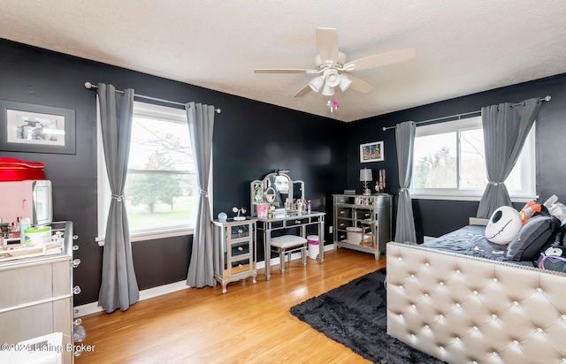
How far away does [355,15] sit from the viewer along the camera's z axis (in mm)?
1878

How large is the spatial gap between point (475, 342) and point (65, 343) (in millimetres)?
2336

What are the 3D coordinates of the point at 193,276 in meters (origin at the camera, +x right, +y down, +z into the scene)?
(-1.09, 1.16, 3.05)

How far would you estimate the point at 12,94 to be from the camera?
2.19 meters

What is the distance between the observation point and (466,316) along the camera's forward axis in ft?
5.25

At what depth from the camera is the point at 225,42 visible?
88.4 inches

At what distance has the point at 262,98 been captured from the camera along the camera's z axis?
3.74 meters

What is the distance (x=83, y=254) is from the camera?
2.48m

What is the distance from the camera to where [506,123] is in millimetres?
3230

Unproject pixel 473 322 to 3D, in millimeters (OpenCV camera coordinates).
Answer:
(1197, 886, 1573)

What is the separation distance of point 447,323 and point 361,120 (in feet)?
13.2

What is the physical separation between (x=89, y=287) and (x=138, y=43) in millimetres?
2395

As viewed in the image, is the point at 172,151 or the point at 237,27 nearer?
the point at 237,27

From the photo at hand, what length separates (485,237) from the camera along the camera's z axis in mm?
2680

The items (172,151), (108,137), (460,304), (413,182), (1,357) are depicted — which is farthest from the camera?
(413,182)

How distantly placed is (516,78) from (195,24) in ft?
12.3

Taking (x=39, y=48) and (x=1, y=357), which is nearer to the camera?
(x=1, y=357)

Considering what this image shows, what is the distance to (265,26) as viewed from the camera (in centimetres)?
200

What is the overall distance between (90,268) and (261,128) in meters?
2.71

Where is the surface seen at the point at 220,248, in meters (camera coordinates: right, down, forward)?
(-0.76, 0.81, 3.04)

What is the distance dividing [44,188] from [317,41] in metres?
2.51

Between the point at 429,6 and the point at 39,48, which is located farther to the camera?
the point at 39,48

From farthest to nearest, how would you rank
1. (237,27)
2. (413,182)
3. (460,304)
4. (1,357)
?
(413,182) → (237,27) → (460,304) → (1,357)
